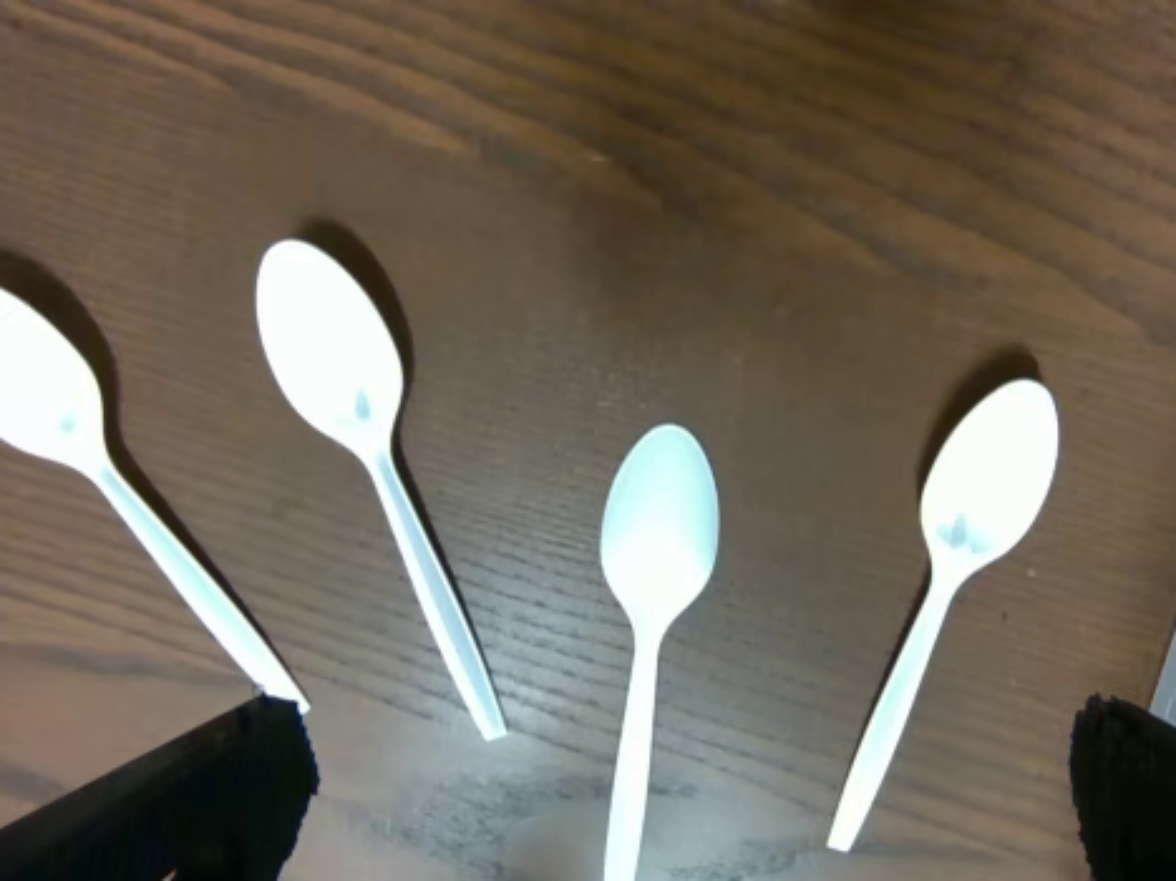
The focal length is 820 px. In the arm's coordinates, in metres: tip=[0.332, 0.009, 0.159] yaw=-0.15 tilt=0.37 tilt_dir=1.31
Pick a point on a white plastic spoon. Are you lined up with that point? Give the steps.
White plastic spoon: pixel (661, 519)
Spot straight below the gripper: (654, 516)
Offset right in the picture: about 0.001 m
Offset up in the picture: about -0.001 m
Picture right, in the arm's axes = (cos(yaw), sin(yaw)) = (cos(-0.15), sin(-0.15)) = (0.989, -0.149)
Picture up, in the arm's axes = (-sin(yaw), cos(yaw)) = (0.149, 0.989)
Move = offset right * picture right + offset up * picture up = 0.001 * (0.989, -0.149) + (-0.001) * (0.149, 0.989) = (0.001, -0.001) m
New position = tip + move = (0.332, 0.009) + (0.001, -0.001) = (0.333, 0.008) m
Distance to move = sqrt(0.001^2 + (-0.001)^2) = 0.001 m
Lined up (within 0.02 m)? 0.001 < 0.02, so yes
